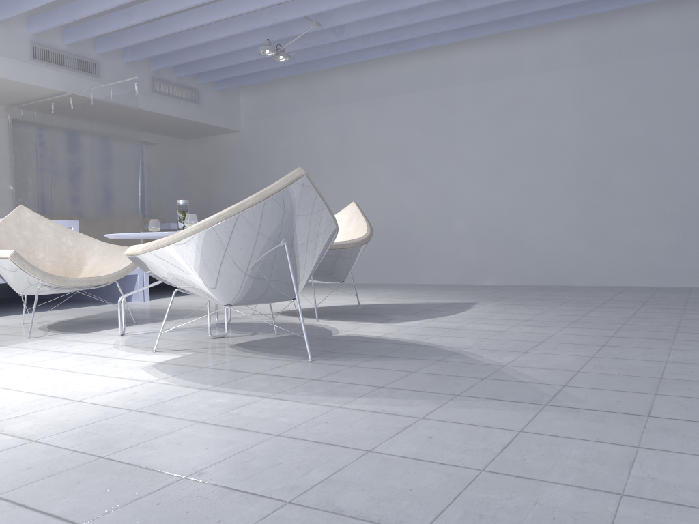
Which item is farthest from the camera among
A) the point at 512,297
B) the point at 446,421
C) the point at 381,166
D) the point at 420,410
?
the point at 381,166

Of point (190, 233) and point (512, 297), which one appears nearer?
point (190, 233)

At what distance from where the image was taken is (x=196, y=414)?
1.63 meters

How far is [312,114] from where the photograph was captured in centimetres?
745

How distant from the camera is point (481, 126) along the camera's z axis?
6368 millimetres

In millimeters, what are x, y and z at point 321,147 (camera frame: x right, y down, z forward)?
(-338, -1396, 7393)

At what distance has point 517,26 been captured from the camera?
5.70m

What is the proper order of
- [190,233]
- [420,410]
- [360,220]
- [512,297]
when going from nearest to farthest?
[420,410], [190,233], [360,220], [512,297]

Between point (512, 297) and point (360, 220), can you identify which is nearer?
point (360, 220)

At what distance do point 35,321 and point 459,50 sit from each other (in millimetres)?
4869

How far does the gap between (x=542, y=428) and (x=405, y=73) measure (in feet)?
19.4

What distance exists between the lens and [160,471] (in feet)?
4.00

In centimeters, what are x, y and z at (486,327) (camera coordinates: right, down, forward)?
(71, 34, 315)

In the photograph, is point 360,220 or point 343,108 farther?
point 343,108

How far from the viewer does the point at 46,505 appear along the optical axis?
1069mm

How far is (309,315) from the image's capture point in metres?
3.93

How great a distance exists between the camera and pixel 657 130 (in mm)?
5530

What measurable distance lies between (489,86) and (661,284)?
102 inches

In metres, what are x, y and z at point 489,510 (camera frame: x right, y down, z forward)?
(0.23, 0.41, 1.00)

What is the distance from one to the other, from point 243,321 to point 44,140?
12.0ft

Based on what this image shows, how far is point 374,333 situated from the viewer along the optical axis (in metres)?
3.04

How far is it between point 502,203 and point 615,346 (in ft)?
12.9

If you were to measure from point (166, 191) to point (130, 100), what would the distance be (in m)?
2.94
